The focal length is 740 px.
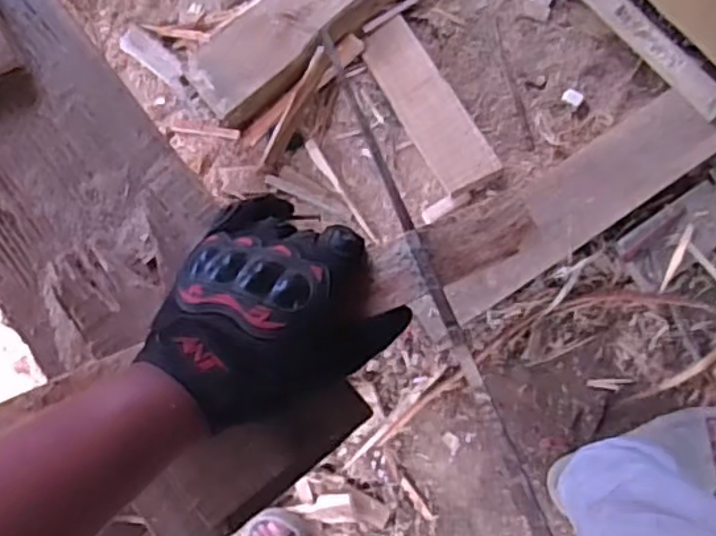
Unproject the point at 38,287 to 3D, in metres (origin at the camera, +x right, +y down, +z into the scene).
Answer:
(-0.212, 0.013, 0.495)

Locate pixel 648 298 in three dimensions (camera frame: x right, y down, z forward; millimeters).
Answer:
(451, 47, 1147)

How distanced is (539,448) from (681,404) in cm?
22.5

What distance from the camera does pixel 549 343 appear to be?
1152mm

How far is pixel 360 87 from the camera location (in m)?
1.196

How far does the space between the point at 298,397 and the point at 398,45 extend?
0.865 meters

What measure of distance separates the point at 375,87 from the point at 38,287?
79.8 cm

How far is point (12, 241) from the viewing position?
1.639 ft

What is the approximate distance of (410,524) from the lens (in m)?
1.234

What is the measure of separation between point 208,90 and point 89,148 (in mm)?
666

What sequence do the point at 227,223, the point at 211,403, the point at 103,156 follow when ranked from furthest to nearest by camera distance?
the point at 103,156 → the point at 227,223 → the point at 211,403

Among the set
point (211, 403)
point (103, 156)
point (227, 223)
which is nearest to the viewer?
point (211, 403)

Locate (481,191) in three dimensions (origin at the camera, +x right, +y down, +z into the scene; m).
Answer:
(0.195, -0.121, 1.161)

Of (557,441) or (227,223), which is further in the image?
(557,441)

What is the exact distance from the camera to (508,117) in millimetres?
1192

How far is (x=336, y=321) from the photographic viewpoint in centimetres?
44.3

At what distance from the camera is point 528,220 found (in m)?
0.476

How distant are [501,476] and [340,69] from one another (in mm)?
695

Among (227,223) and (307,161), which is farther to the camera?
(307,161)

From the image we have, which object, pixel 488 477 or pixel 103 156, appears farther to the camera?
pixel 488 477

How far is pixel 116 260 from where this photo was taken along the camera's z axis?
1.618 feet

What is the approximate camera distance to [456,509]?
3.975 feet

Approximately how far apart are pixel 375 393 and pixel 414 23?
60.7 centimetres
